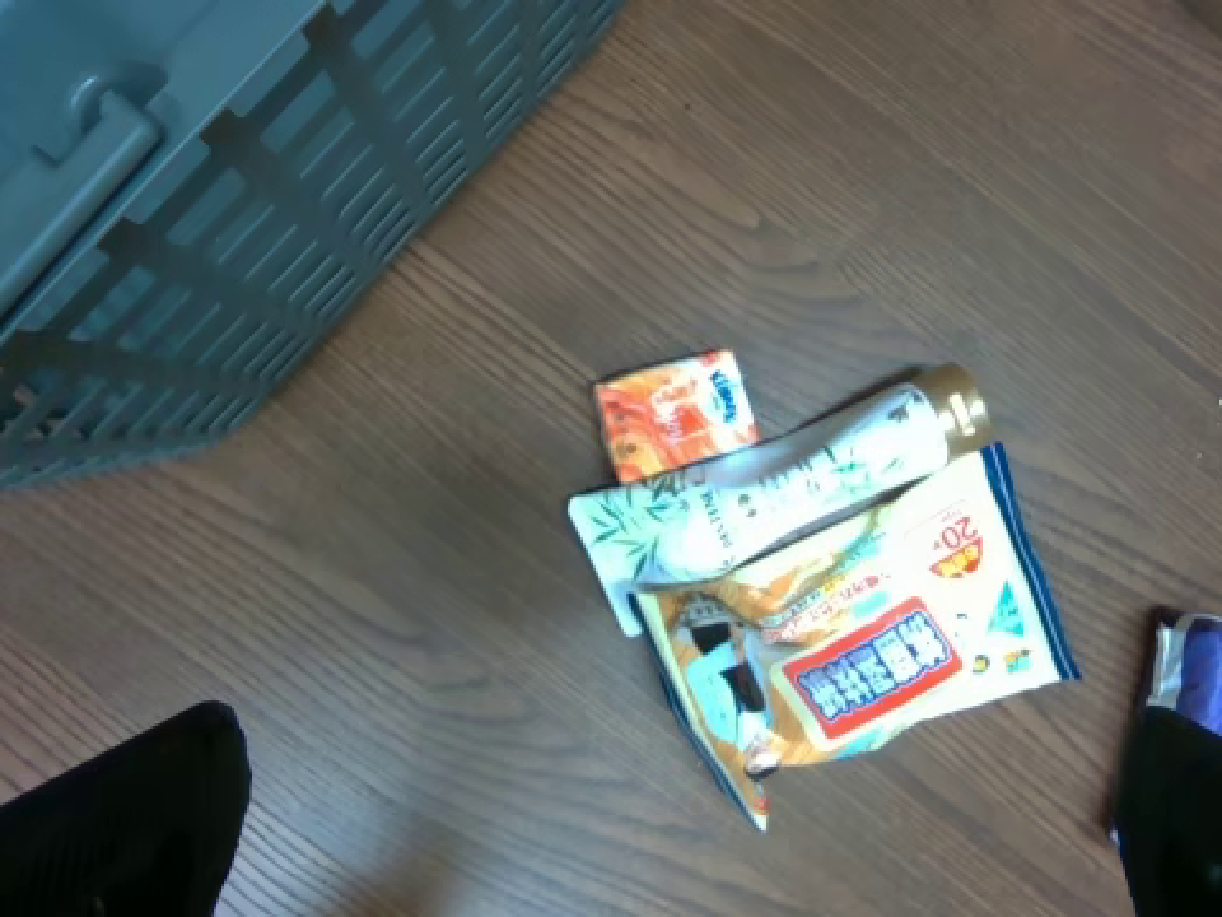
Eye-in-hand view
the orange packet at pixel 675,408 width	50 mm
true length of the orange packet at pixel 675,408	75 mm
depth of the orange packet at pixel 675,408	416 mm
